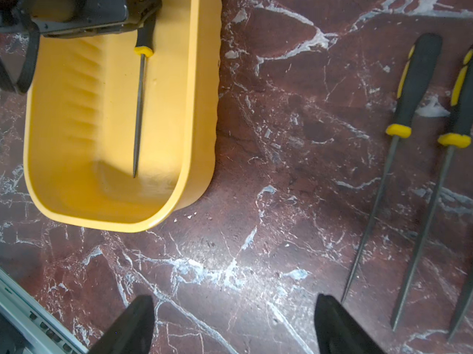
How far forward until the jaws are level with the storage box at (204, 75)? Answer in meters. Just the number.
0.118

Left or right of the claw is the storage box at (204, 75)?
left

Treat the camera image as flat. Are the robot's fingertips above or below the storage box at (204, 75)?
below

